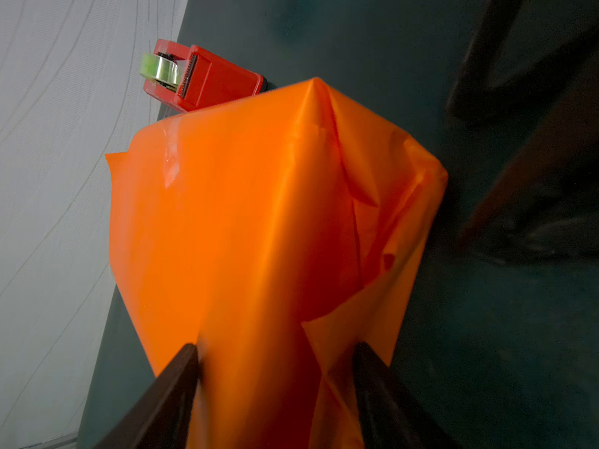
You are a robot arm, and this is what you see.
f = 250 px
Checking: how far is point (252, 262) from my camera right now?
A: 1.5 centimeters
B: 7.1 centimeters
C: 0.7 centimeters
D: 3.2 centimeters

B

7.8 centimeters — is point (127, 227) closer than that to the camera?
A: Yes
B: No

B

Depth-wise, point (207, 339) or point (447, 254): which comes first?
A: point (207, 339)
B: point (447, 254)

A

